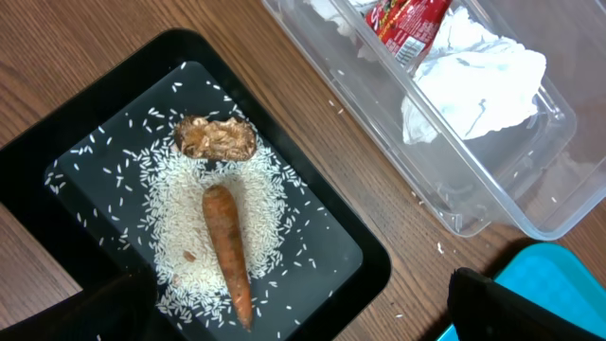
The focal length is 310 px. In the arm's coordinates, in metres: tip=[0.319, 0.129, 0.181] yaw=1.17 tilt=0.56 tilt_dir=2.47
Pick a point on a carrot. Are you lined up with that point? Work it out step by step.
Carrot: at (220, 208)
Where the gripper would land: (269, 226)
Gap right in the picture ≈ -0.040 m
Gap up in the picture ≈ 0.017 m
Picture right, in the arm's axes = (cos(yaw), sin(yaw)) = (cos(1.17), sin(1.17)) = (0.390, 0.921)
Picture up, in the arm's axes = (-sin(yaw), cos(yaw)) = (-0.921, 0.390)
Move = gap right × picture right + gap up × picture up = -0.040 × (0.390, 0.921) + 0.017 × (-0.921, 0.390) = (-0.031, -0.030) m
Target = tip + move = (0.319, 0.129) + (-0.031, -0.030) = (0.288, 0.099) m
Length of the move = √((-0.031)² + (-0.030)²) = 0.043 m
Lined up (within 0.02 m)? 0.043 ≥ 0.02, so no
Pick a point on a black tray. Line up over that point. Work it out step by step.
Black tray: at (150, 69)
Where the gripper would land: (269, 226)
Gap right in the picture ≈ -0.102 m
Gap up in the picture ≈ 0.131 m
Picture right, in the arm's axes = (cos(yaw), sin(yaw)) = (cos(1.17), sin(1.17)) = (0.390, 0.921)
Picture up, in the arm's axes = (-sin(yaw), cos(yaw)) = (-0.921, 0.390)
Move = gap right × picture right + gap up × picture up = -0.102 × (0.390, 0.921) + 0.131 × (-0.921, 0.390) = (-0.160, -0.043) m
Target = tip + move = (0.319, 0.129) + (-0.160, -0.043) = (0.159, 0.086) m
Length of the move = √((-0.160)² + (-0.043)²) = 0.166 m
Lined up before the move (within 0.02 m)? 0.166 ≥ 0.02, so no
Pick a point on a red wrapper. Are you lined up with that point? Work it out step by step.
Red wrapper: at (404, 20)
Where the gripper would land: (269, 226)
Gap right in the picture ≈ 0.119 m
Gap up in the picture ≈ 0.189 m
Picture right, in the arm's axes = (cos(yaw), sin(yaw)) = (cos(1.17), sin(1.17)) = (0.390, 0.921)
Picture up, in the arm's axes = (-sin(yaw), cos(yaw)) = (-0.921, 0.390)
Move = gap right × picture right + gap up × picture up = 0.119 × (0.390, 0.921) + 0.189 × (-0.921, 0.390) = (-0.128, 0.183) m
Target = tip + move = (0.319, 0.129) + (-0.128, 0.183) = (0.191, 0.312) m
Length of the move = √((-0.128)² + 0.183²) = 0.223 m
Lined up (within 0.02 m)? 0.223 ≥ 0.02, so no
